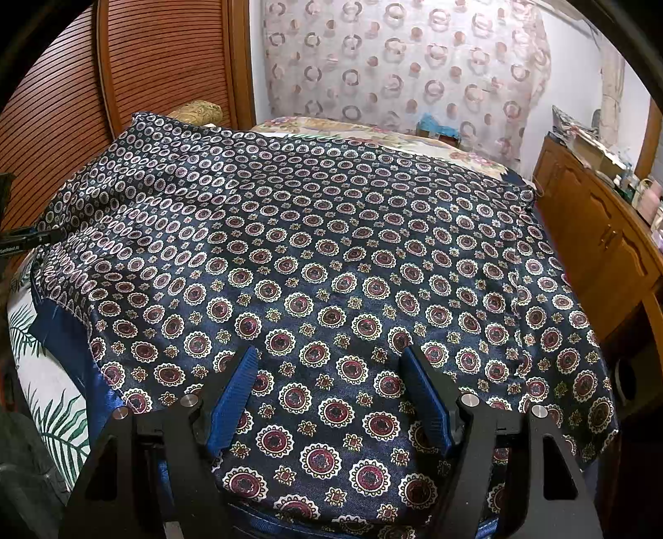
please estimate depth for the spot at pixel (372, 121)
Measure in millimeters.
1860 millimeters
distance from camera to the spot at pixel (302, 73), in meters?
1.717 meters
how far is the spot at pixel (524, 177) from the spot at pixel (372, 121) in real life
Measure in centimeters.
137.5 centimeters
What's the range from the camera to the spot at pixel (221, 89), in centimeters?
98.7 centimeters
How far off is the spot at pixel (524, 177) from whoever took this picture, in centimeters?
163.5 centimeters
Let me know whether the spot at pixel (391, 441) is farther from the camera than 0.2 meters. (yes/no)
no
